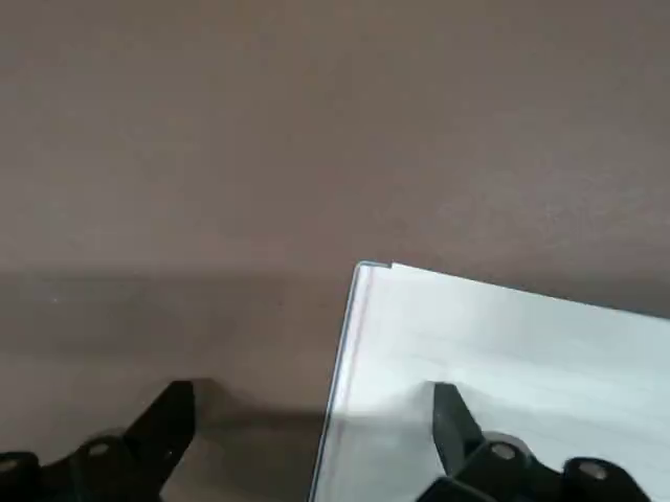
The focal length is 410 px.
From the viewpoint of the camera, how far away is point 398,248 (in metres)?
0.150

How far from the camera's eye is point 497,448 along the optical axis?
9.6 cm

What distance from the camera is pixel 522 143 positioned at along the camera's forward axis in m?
0.150

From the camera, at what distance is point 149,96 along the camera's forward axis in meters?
0.153

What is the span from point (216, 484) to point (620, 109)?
0.206m

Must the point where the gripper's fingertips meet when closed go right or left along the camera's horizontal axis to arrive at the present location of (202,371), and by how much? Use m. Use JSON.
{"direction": "left", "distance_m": 0.042}

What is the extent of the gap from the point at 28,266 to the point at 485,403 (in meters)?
0.176

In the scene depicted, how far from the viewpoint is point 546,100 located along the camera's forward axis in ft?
0.492

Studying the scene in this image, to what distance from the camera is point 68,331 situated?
153 mm

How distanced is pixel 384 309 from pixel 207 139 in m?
0.091

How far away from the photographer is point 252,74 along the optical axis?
0.500 feet

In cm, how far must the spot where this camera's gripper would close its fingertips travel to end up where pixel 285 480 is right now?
3.5

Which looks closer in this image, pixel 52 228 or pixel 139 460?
pixel 139 460

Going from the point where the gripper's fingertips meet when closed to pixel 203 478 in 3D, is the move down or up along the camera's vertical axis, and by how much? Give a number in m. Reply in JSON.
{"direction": "down", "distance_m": 0.033}

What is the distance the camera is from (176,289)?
15.2 centimetres

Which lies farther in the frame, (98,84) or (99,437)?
(98,84)

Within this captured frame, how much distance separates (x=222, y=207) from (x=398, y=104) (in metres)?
0.076

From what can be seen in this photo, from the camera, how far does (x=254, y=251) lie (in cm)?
15.2

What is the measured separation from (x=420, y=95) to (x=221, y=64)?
0.076m

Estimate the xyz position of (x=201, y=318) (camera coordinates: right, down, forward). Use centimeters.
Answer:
(-5.1, 2.3, 15.2)

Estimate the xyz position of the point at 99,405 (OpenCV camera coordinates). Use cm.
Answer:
(-8.9, 5.6, 15.2)

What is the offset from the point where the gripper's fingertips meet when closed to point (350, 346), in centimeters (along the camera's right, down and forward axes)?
(1.3, -1.8, -1.1)

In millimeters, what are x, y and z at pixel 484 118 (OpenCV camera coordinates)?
(55, -51, 150)

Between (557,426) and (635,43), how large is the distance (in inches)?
5.61

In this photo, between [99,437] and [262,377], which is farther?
[262,377]
